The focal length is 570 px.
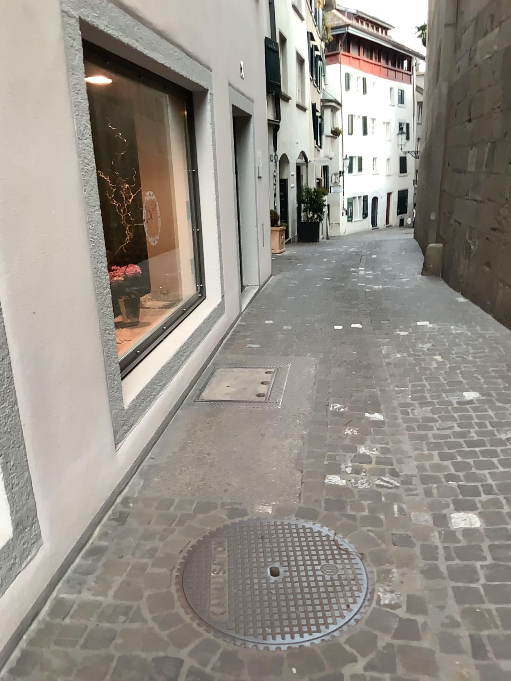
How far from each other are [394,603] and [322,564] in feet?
1.01

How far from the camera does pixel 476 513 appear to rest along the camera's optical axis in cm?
243

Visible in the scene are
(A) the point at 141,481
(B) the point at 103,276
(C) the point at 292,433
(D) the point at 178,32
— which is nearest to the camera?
(B) the point at 103,276

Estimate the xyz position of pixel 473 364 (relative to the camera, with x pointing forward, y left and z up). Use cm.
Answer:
(419, -161, -19)

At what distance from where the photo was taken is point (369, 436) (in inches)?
126

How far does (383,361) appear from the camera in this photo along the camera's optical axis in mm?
4398

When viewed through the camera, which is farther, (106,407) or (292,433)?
(292,433)

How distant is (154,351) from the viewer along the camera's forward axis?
3.50 m

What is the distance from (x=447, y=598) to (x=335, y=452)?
112 centimetres

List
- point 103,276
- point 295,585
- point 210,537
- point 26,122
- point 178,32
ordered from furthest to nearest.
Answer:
point 178,32 → point 103,276 → point 210,537 → point 295,585 → point 26,122

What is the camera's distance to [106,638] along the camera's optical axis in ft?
6.01

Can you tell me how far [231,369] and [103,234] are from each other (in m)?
1.58

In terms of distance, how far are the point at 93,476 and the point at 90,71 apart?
6.59ft

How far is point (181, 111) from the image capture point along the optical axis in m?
4.51

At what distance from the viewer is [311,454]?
3.01 meters

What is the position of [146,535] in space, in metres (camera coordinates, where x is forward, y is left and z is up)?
(2.36, 0.46, -0.82)

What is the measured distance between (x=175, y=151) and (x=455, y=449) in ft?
10.1

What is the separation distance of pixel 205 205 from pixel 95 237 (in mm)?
2507

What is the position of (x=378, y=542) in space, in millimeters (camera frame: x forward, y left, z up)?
(2289, -491, -826)

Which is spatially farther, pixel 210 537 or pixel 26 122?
pixel 210 537

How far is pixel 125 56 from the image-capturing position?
2939 mm

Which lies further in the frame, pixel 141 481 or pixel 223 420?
pixel 223 420

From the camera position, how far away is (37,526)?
1.94 meters
